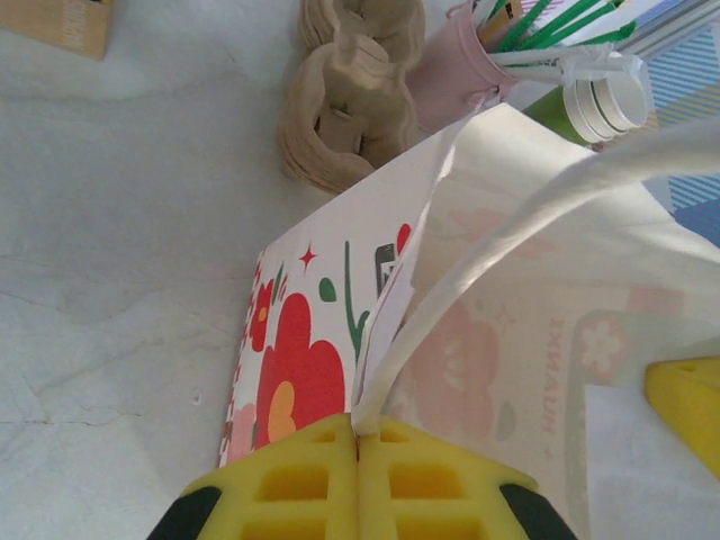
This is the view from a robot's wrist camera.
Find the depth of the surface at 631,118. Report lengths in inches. About 18.8 in.
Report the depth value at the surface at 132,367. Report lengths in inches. I'd say 11.5 in.
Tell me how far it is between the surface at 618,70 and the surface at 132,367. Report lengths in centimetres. Around 42.5 cm.
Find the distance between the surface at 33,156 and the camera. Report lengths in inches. Depth: 11.2 in.
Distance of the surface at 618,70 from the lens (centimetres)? Maybe 34.7 cm.
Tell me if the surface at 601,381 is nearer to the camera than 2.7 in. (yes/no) No
